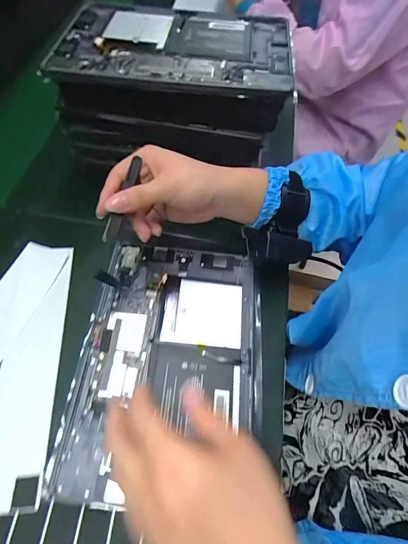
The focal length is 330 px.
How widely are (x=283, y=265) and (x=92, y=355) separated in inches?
9.02

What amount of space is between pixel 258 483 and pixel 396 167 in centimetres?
32.6

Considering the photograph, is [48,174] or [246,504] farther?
[48,174]

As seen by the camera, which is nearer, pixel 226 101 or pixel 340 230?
pixel 226 101

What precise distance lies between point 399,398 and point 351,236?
0.733ft

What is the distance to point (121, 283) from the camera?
0.373m

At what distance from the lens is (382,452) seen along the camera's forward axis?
8.83 inches

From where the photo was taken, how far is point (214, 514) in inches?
6.78

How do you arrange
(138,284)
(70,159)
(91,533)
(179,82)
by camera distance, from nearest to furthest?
(91,533) < (179,82) < (138,284) < (70,159)

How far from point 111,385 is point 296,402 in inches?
7.53

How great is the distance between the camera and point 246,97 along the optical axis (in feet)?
1.071

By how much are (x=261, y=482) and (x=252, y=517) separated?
0.70 inches

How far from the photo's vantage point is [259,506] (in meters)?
0.177

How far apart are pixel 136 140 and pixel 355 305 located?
32.8cm

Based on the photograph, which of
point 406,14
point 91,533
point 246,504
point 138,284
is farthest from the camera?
point 406,14

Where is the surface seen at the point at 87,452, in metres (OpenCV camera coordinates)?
(-0.099, 0.154, 0.284)

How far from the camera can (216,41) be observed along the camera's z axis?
1.217 ft

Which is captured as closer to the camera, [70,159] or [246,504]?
[246,504]

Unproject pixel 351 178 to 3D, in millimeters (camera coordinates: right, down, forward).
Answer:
(164, -103, 366)

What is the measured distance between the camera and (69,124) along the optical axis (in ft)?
1.321

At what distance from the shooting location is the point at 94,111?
382 mm

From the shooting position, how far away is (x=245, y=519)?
172mm

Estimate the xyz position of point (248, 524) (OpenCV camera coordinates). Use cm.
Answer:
(2.3, 12.9, 17.1)
